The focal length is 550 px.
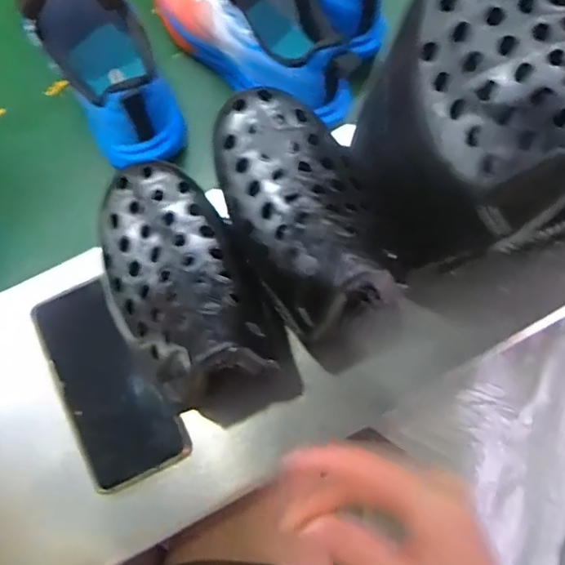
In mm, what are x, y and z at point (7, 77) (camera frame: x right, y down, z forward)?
(-466, -348, 926)

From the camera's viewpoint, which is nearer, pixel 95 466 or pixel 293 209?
pixel 293 209

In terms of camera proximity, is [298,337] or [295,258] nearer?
[295,258]

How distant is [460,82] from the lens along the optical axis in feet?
0.910

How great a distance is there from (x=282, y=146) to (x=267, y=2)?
290 mm

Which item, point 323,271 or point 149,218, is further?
point 149,218

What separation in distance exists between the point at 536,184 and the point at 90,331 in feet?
1.089

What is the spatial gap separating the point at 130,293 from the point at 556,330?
0.660 m

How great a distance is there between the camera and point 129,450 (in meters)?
0.418

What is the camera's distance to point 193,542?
1.865 ft

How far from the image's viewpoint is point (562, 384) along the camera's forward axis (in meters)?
0.776

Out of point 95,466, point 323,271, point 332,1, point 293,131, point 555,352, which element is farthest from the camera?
point 555,352

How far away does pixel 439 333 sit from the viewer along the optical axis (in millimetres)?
463

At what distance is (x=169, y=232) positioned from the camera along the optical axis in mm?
315

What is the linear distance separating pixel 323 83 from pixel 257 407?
276 millimetres

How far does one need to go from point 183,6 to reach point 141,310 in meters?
0.333

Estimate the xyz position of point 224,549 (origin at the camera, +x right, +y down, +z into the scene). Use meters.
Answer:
(-0.058, 0.272, 0.554)

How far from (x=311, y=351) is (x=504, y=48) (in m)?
0.257

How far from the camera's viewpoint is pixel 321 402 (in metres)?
0.439

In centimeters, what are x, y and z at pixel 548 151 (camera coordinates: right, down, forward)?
(12.1, -5.9, 24.8)

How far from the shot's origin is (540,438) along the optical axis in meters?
0.752

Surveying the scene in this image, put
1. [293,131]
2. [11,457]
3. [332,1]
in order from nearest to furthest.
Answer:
[293,131] → [332,1] → [11,457]

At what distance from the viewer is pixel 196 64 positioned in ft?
1.787
